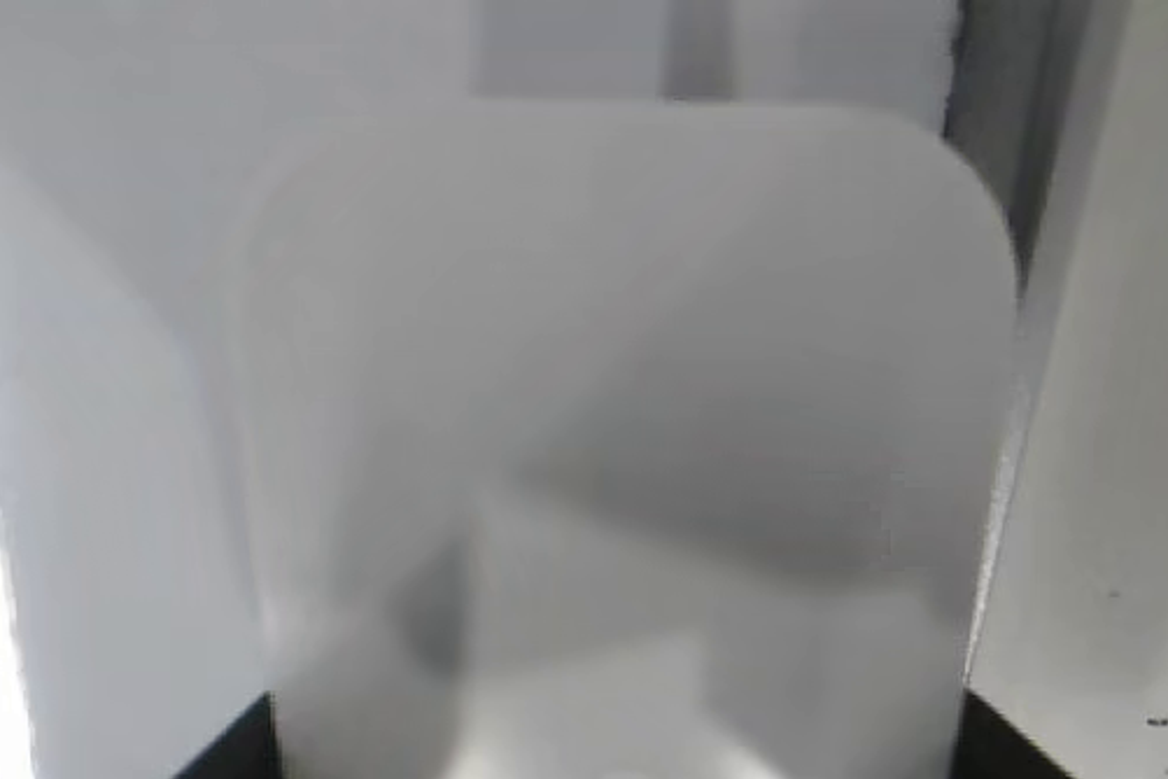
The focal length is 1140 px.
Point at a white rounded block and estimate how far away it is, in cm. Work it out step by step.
Location: (618, 581)
Edges: (264, 609), (971, 609)
Size in pixels = 971 - 264 = 707 px
Real size ~ 6.0 cm
Depth = focal length * real size / size in pixels = 1140 * 6.0 / 707 = 9.7 cm
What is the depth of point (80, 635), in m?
0.17
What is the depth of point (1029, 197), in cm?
13.7
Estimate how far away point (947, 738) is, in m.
0.10
